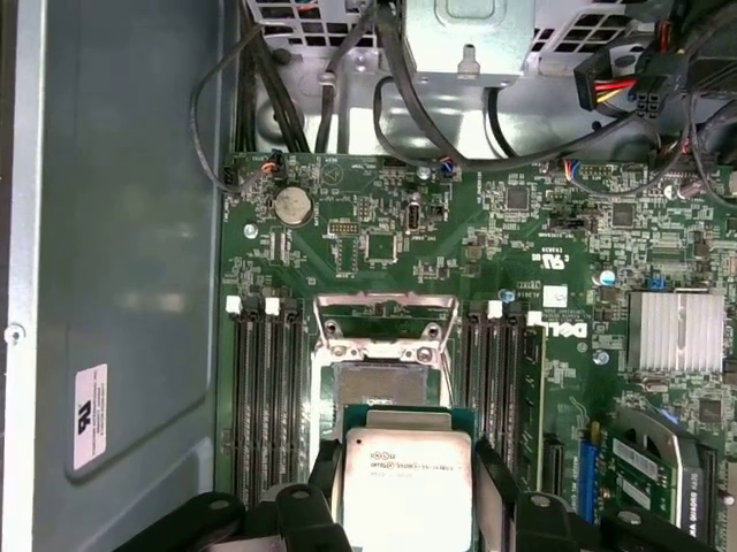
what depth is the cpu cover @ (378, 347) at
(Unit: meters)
0.242m

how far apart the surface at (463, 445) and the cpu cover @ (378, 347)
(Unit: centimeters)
9.9cm

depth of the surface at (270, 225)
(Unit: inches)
9.9in

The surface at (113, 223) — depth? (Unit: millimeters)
145mm

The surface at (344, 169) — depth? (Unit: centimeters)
25.1cm

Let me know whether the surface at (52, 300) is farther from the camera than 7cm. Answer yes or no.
yes

